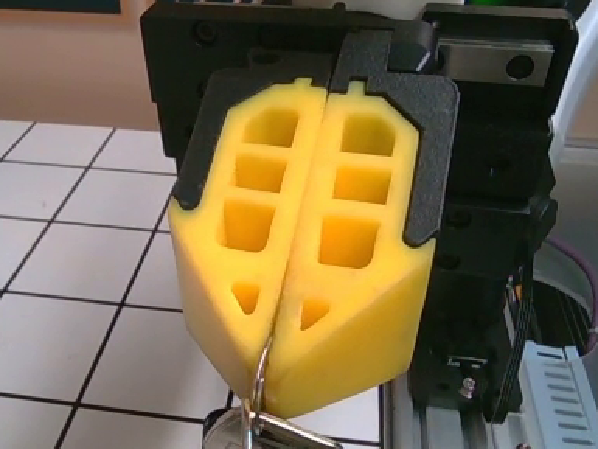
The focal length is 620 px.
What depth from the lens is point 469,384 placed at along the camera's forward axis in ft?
1.33

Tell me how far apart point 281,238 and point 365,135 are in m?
0.03

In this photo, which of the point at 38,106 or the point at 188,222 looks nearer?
the point at 188,222

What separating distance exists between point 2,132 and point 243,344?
0.69 meters

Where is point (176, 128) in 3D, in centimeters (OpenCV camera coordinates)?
(-3.4, -2.6, 16.7)

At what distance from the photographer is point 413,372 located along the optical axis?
41.9 centimetres

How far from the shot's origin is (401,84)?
0.430 feet

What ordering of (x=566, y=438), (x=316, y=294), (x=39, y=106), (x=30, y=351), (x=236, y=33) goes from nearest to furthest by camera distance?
(x=316, y=294) → (x=236, y=33) → (x=566, y=438) → (x=30, y=351) → (x=39, y=106)

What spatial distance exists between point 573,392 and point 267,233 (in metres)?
0.38

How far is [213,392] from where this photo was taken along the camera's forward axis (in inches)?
15.91

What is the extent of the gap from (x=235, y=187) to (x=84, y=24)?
677 millimetres

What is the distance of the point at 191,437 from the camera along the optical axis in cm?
37.2

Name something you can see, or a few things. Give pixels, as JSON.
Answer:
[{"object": "small dark-and-silver key", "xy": [278, 442]}]

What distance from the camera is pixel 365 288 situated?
0.11 m

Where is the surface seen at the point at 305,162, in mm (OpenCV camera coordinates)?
(1, -12, 121)

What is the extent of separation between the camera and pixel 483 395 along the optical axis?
41.0 cm

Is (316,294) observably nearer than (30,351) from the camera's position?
Yes

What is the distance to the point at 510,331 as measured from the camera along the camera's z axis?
468 mm
